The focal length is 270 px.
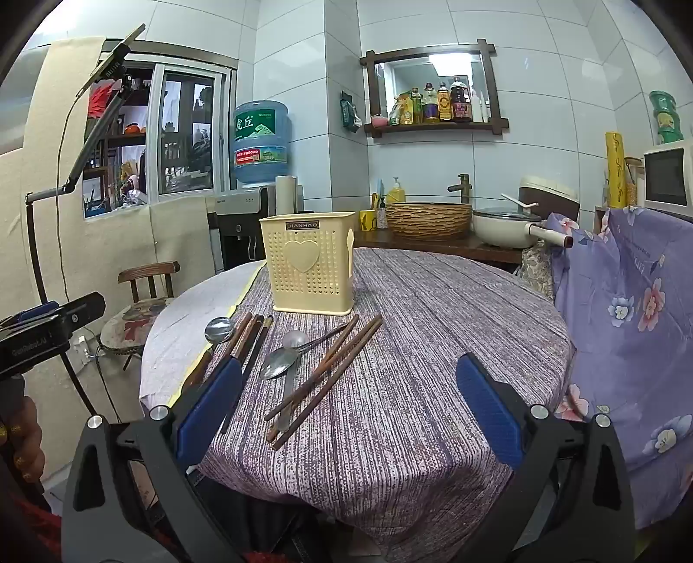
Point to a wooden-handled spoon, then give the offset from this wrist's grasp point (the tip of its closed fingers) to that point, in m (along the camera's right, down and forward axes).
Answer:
[219, 330], offset (-0.179, 0.034, 0.207)

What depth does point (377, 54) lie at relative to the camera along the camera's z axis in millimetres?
1106

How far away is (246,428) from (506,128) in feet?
4.798

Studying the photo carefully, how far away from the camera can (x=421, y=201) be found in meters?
1.311

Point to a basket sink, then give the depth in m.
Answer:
(429, 219), 0.930 m

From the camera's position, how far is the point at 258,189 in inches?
37.47

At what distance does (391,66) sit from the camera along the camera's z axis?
113.1 cm

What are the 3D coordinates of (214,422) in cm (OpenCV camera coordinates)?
(-4.6, 4.9, 7.5)

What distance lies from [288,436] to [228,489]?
0.087m

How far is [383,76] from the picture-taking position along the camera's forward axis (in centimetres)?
117.9

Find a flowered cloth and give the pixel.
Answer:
[628,325]

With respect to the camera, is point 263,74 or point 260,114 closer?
point 260,114

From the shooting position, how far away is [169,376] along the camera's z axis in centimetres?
25.0

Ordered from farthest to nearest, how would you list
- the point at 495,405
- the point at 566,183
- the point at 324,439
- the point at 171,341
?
1. the point at 566,183
2. the point at 171,341
3. the point at 324,439
4. the point at 495,405

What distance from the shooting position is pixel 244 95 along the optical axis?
1.117m

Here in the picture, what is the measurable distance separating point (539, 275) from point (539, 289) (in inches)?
1.91

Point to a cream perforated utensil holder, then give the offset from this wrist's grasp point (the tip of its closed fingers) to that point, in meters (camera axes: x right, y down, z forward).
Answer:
[310, 264], offset (-0.056, -0.059, 0.263)

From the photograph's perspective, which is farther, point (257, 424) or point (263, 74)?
point (263, 74)

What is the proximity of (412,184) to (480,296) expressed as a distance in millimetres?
1015

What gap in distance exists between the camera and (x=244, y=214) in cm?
102.1

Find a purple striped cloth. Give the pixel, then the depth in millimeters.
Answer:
(433, 347), 309 millimeters

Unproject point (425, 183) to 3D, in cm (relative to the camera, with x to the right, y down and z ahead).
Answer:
(40.7, -49.9, 127.4)
